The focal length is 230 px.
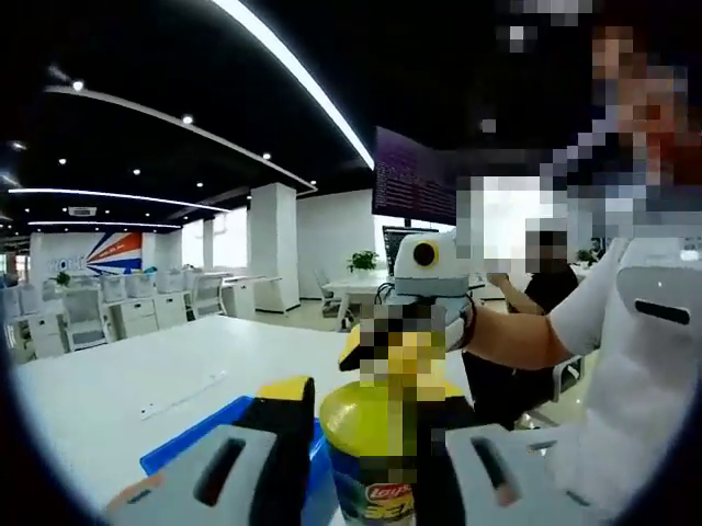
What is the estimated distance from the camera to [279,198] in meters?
4.22

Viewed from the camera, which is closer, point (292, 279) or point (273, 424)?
point (273, 424)

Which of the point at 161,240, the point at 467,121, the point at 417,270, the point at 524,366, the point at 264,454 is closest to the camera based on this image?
the point at 264,454

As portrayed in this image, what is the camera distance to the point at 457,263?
217 mm

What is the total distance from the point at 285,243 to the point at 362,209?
172.5cm

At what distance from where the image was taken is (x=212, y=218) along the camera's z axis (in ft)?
17.11

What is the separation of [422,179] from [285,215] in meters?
3.90

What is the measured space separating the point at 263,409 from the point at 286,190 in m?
4.88

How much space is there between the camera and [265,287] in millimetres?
4065

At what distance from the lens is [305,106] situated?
2.23 metres

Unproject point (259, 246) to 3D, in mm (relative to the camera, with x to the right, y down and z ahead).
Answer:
(-1964, -427, 4275)

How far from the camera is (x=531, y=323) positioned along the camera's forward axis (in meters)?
0.29

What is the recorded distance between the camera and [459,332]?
195 millimetres

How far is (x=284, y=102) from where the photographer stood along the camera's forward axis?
6.830ft

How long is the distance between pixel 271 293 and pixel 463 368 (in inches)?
158.44

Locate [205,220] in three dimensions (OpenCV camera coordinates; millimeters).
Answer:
(-4209, -1287, 5267)

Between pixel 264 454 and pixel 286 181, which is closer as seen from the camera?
pixel 264 454
